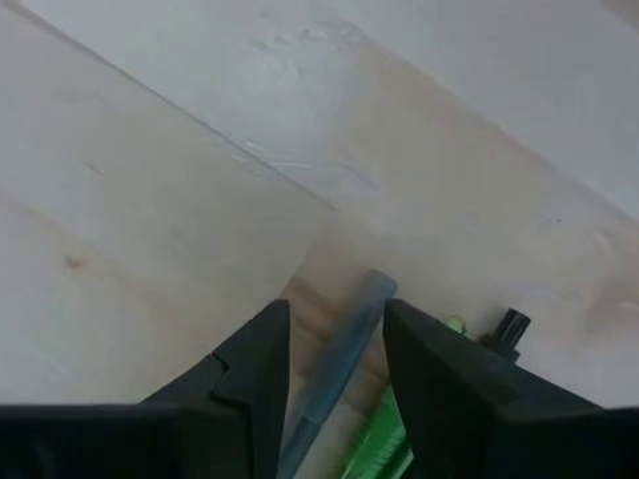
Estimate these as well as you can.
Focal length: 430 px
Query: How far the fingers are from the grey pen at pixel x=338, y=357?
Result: 1.5 cm.
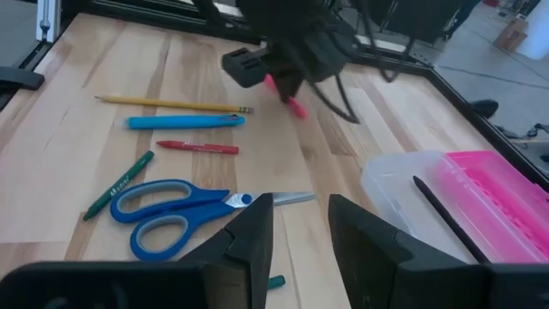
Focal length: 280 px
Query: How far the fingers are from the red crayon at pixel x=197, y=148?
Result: 22.4 cm.
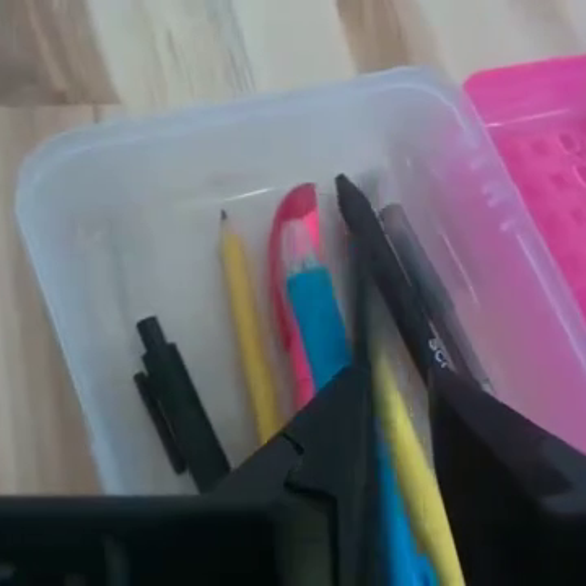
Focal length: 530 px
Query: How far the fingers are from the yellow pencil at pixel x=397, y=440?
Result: 4.6 cm.
